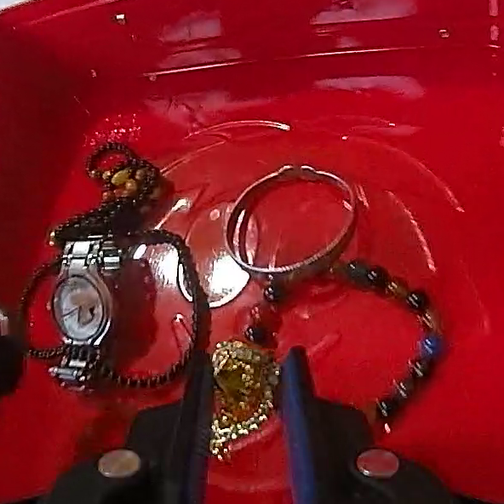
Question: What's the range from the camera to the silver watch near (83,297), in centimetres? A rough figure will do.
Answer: Approximately 19 cm.

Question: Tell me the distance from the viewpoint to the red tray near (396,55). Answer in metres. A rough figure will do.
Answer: The depth is 0.21 m.

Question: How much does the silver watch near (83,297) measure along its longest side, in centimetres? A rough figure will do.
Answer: It's 6 cm long.

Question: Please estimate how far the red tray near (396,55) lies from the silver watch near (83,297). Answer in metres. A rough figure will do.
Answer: Best guess: 0.16 m.

